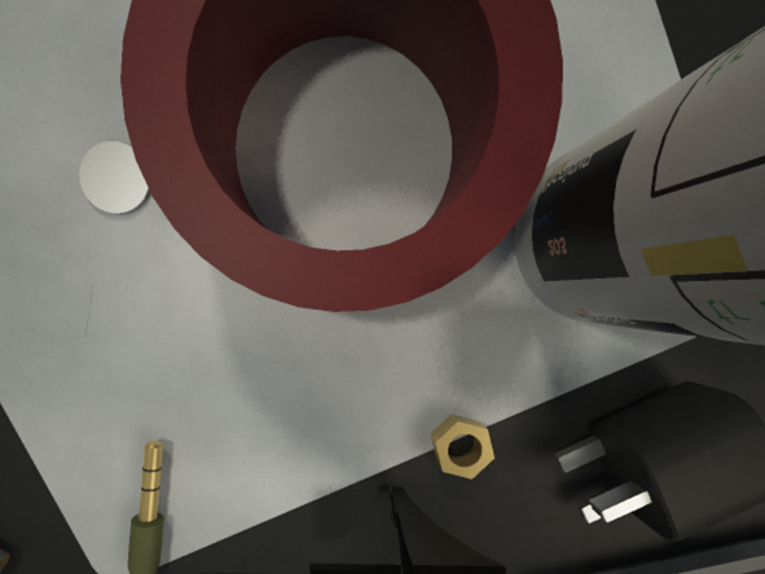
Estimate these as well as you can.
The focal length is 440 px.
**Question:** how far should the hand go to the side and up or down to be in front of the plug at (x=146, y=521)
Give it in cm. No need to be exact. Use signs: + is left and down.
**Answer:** 9, 1

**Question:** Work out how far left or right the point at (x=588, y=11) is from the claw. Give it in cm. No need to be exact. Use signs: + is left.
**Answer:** -7

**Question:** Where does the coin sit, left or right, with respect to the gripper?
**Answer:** left

